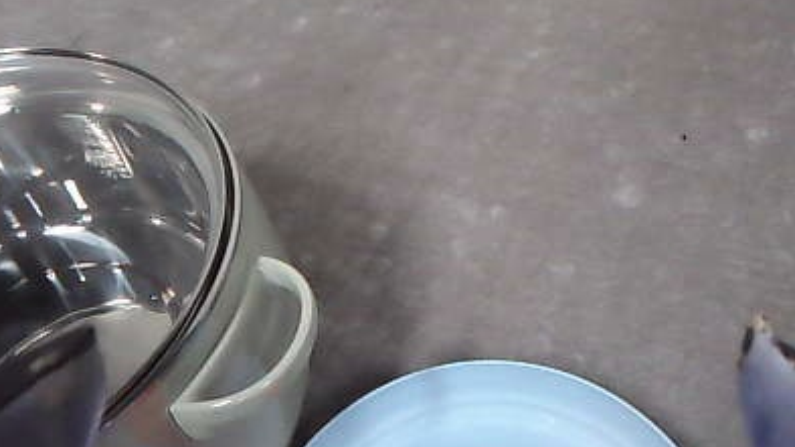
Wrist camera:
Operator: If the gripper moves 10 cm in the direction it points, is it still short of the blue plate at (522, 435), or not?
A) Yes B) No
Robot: A) Yes
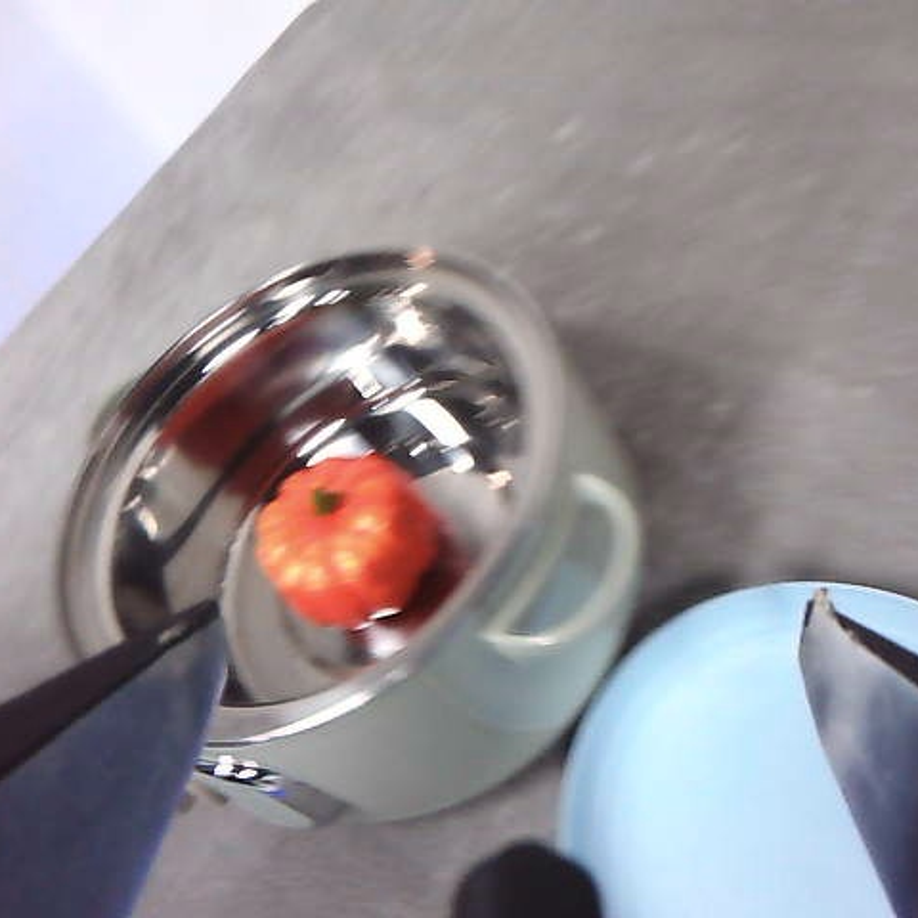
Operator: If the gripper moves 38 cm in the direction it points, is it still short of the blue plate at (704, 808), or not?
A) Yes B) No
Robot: B) No
